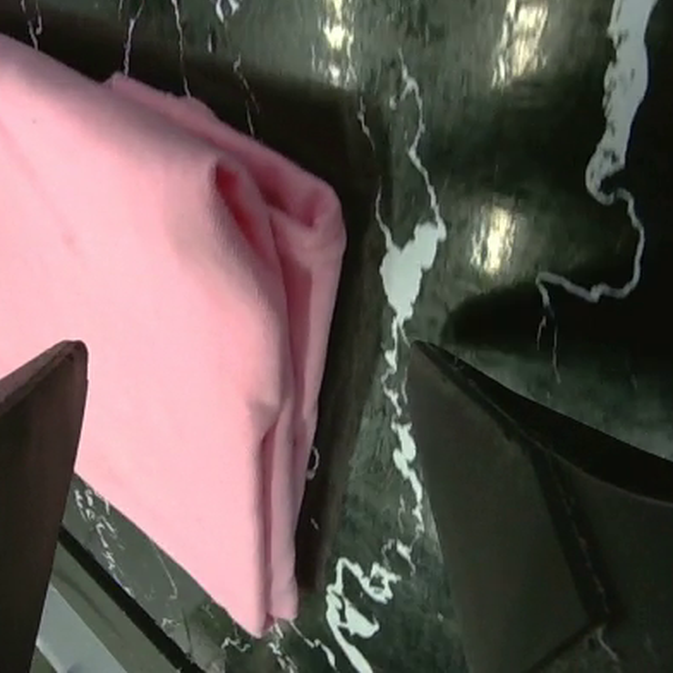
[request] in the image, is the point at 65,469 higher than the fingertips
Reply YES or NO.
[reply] NO
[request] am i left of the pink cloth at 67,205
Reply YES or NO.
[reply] NO
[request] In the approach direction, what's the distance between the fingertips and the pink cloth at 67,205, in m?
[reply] About 0.063 m
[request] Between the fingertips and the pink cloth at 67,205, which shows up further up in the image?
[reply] The pink cloth at 67,205
